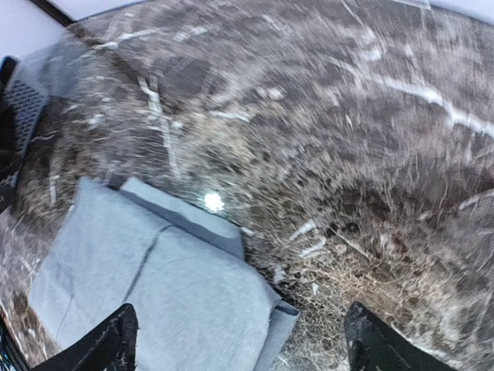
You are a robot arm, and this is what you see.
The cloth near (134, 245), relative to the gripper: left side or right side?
left

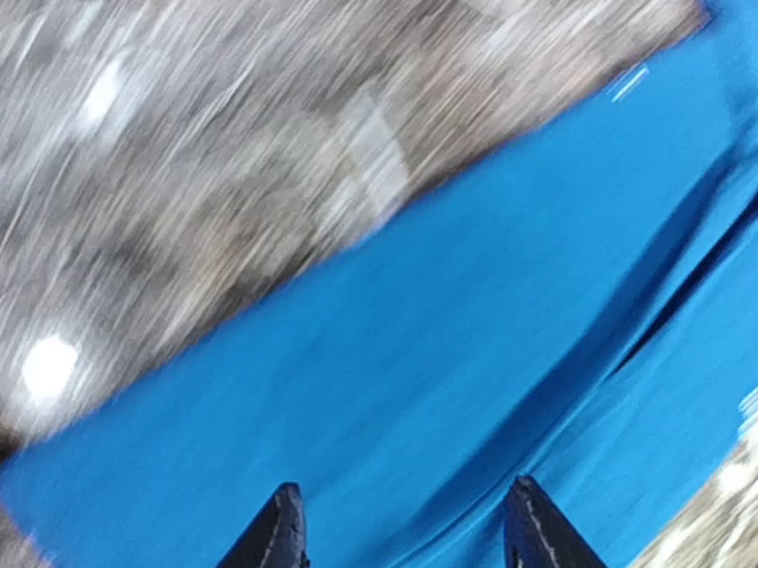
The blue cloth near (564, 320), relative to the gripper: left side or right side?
right

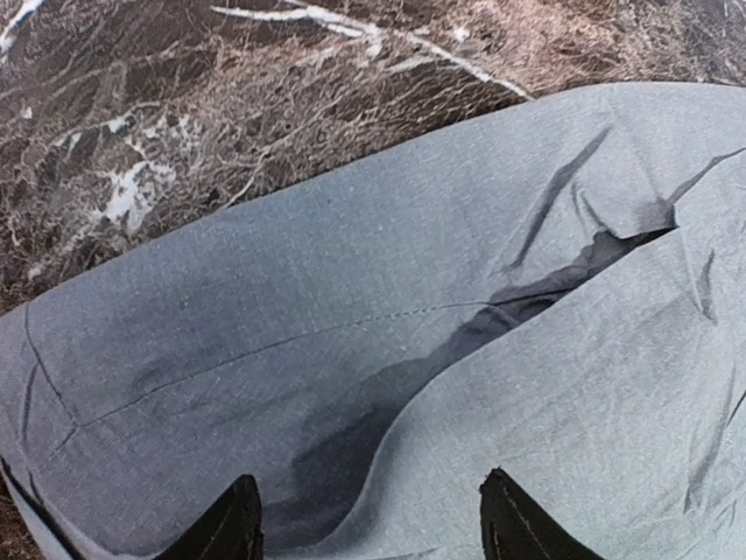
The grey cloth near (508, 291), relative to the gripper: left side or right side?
right

